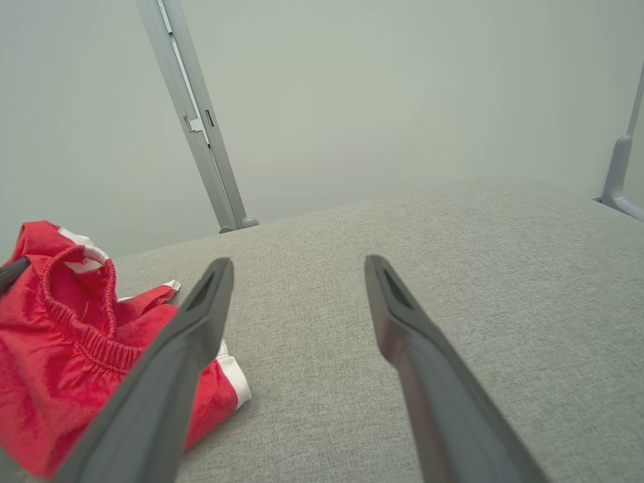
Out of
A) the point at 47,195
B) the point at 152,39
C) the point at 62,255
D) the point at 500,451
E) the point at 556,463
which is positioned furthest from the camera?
the point at 47,195

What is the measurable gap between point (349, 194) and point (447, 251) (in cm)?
50.0

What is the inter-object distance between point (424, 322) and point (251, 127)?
0.703 metres

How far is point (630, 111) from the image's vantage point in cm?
83.1

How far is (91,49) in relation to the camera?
57.9 cm

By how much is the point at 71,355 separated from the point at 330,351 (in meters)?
0.173

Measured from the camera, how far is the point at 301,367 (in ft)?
0.790

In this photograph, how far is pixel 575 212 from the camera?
37.8cm

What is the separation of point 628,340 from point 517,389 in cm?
8.9

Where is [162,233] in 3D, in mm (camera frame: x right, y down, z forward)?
(-392, -20, 777)

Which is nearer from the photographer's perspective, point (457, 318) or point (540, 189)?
point (457, 318)

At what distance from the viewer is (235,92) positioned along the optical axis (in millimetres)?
671

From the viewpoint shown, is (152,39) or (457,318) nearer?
(457,318)

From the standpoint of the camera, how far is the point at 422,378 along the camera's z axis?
0.073 meters

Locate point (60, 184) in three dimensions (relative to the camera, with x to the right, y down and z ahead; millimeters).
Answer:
(-590, -128, 680)

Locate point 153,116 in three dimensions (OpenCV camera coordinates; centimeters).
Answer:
(-35.0, -26.2, 65.4)

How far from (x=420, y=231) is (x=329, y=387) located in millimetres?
214

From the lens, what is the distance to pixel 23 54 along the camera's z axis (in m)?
0.557

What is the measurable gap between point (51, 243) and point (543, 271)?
40.7cm

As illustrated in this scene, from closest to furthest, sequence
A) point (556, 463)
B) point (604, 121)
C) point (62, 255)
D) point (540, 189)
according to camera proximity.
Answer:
point (556, 463)
point (62, 255)
point (540, 189)
point (604, 121)

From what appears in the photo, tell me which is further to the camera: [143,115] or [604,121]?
[604,121]

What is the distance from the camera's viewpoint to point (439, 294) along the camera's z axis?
0.288 meters

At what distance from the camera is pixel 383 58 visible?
68.8 cm
